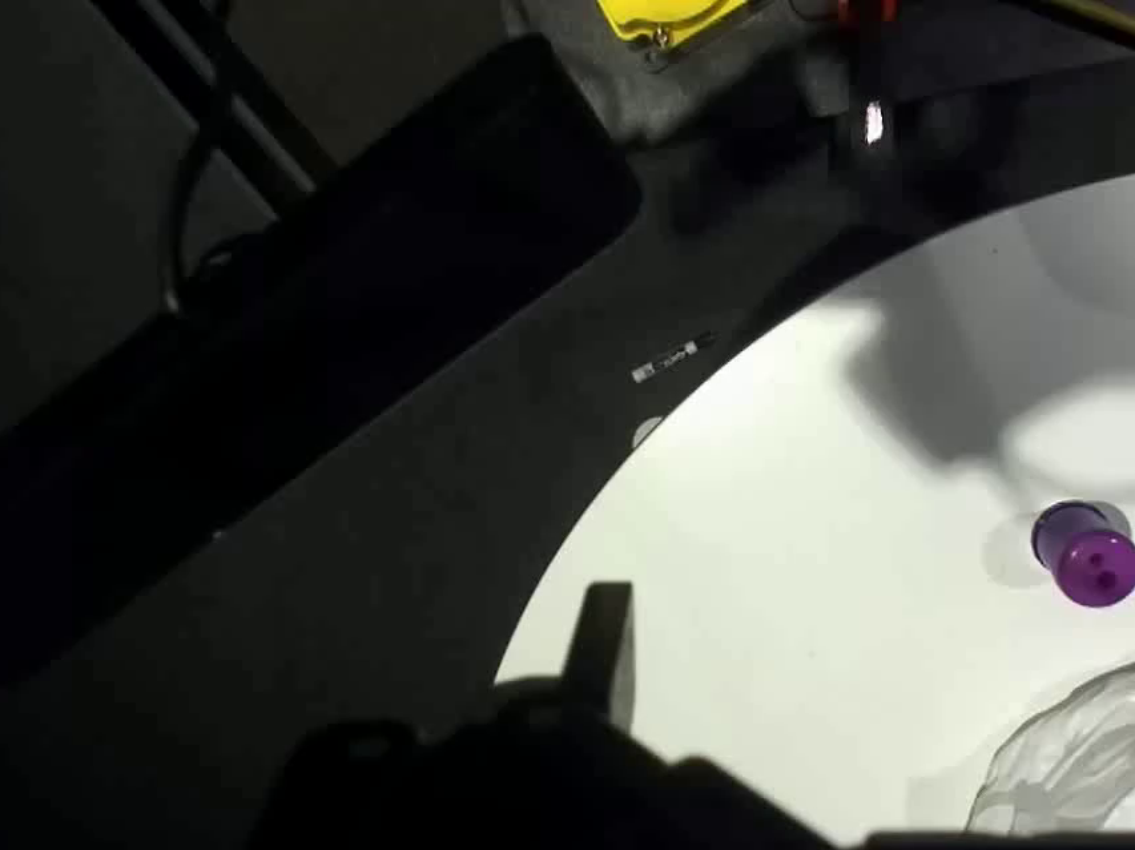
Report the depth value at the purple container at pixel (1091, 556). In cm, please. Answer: 51.2 centimetres
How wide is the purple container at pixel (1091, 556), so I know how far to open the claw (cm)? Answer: 4.1 centimetres
